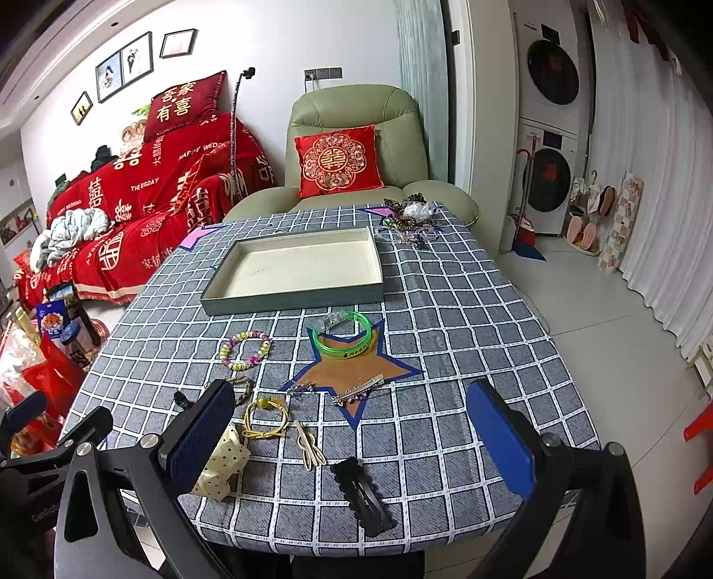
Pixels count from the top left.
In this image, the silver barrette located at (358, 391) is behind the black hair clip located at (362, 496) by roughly 8.5 cm.
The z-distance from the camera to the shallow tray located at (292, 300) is 40.0 cm.
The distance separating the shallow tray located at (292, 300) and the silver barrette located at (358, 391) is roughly 17.6 cm.
